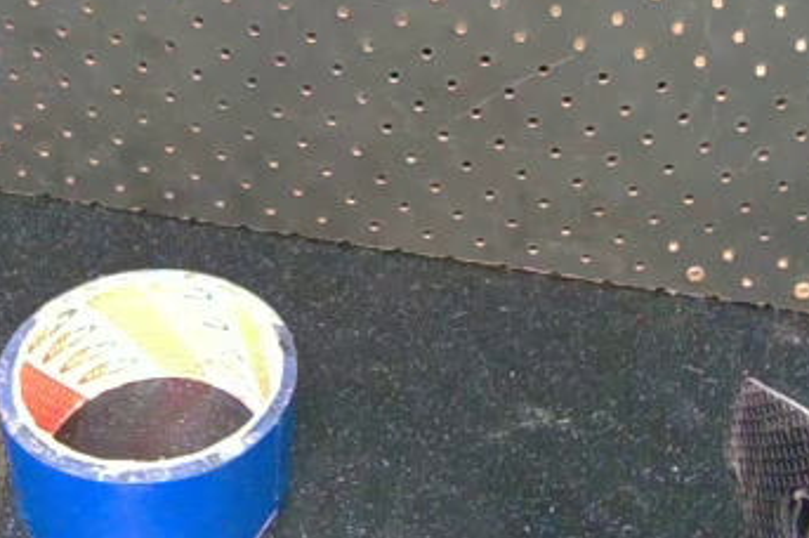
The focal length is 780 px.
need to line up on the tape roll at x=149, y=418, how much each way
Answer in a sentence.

You point straight at the tape roll at x=149, y=418 after moving 83 mm left and 145 mm down.

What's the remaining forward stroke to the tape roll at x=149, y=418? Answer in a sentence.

Along the tool axis, the tape roll at x=149, y=418 sits beyond the tool tip by 129 mm.

